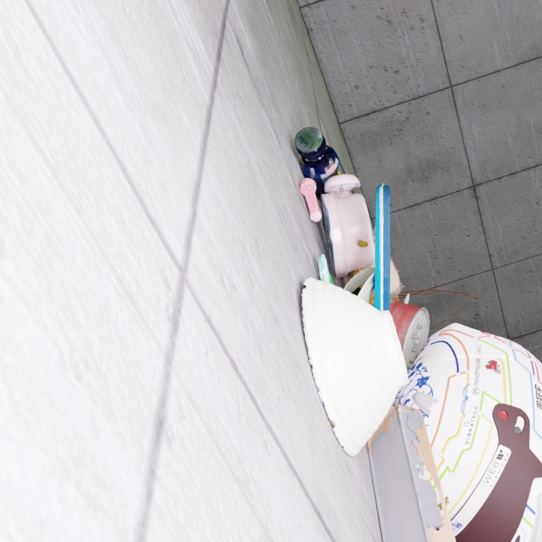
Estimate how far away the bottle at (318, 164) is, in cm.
100.0
